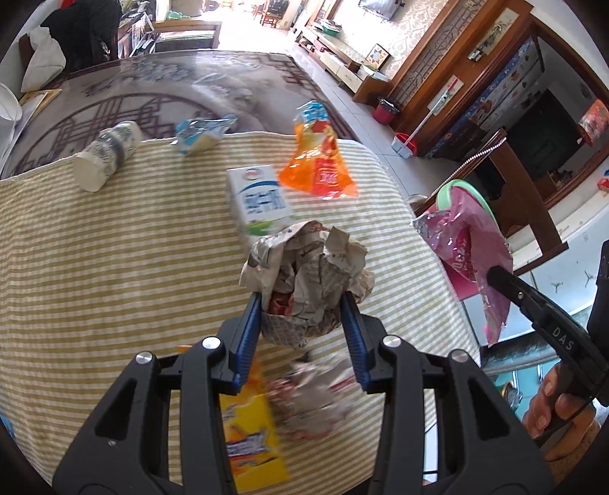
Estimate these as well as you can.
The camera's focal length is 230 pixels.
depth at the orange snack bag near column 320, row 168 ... 11 inches
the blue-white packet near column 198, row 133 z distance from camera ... 9 inches
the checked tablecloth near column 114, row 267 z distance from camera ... 7 inches
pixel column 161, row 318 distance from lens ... 7 inches
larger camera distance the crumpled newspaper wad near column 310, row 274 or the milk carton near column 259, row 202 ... The milk carton
